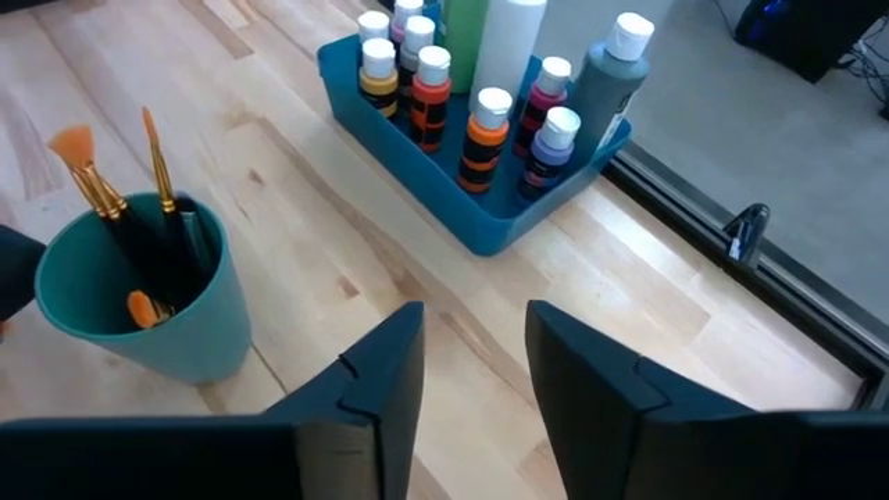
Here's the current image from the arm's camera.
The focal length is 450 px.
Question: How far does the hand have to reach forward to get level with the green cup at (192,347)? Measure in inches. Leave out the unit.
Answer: 4.4

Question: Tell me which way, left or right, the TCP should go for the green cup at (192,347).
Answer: left

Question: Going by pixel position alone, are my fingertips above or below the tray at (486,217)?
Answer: Below

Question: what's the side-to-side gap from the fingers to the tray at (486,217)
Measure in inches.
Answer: right: 0.9

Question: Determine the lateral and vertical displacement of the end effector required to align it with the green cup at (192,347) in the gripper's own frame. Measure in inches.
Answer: left: 5.7 / down: 3.2

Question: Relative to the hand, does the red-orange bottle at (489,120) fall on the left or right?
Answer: right

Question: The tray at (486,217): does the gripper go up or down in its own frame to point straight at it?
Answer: down

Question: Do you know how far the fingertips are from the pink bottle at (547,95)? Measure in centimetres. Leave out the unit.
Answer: 33.9

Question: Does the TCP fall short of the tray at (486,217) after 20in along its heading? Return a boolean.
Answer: False

